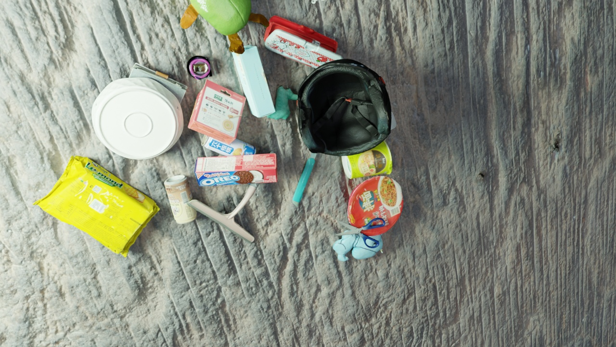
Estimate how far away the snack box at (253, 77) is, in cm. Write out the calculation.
Edge pixels: (244, 46), (265, 116)
Actual size ≈ 18.5 cm
Size in pixels = sqrt((265 - 244)^2 + (116 - 46)^2) = 73 px
Focal length ≈ 440 px
Distance = focal length * actual size / size in pixels = 440 * 18.5 / 73 = 111.5 cm
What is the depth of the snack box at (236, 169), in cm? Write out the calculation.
Edge pixels: (194, 172), (276, 168)
Actual size ≈ 21.0 cm
Size in pixels = sqrt((276 - 194)^2 + (172 - 168)^2) = 82 px
Distance = focal length * actual size / size in pixels = 440 * 21.0 / 82 = 112.7 cm
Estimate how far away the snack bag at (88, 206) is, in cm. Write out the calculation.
Edge pixels: (59, 178), (141, 231)
Actual size ≈ 23.7 cm
Size in pixels = sqrt((141 - 59)^2 + (231 - 178)^2) = 98 px
Distance = focal length * actual size / size in pixels = 440 * 23.7 / 98 = 106.4 cm
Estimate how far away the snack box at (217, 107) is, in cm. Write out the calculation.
Edge pixels: (228, 88), (208, 136)
Actual size ≈ 12.8 cm
Size in pixels = sqrt((228 - 208)^2 + (136 - 88)^2) = 52 px
Distance = focal length * actual size / size in pixels = 440 * 12.8 / 52 = 108.3 cm
